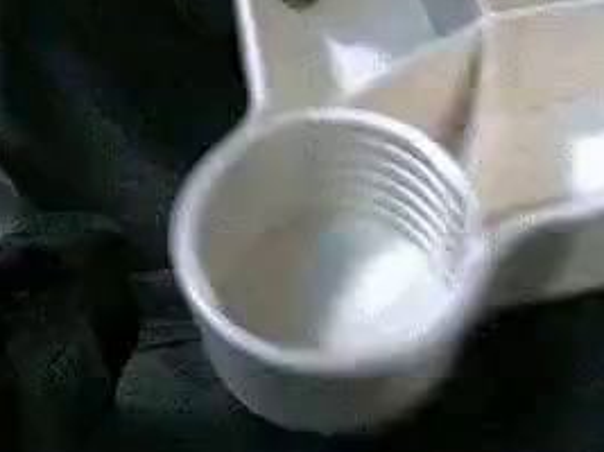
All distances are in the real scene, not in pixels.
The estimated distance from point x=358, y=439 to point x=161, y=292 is 5 cm.
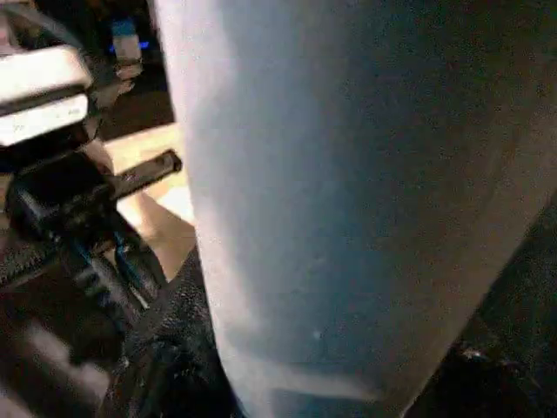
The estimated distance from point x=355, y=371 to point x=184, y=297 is 4 cm.
